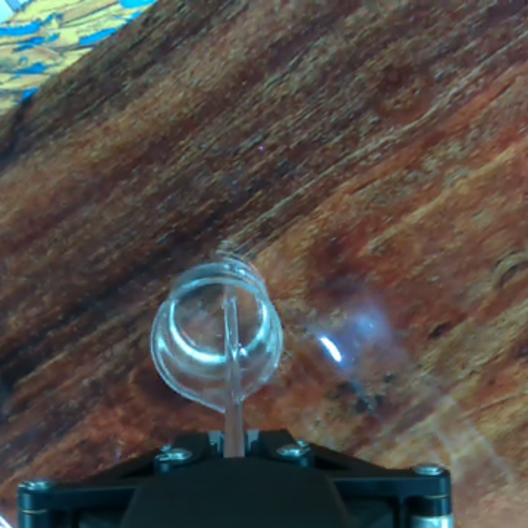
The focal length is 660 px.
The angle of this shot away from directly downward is 10 deg.
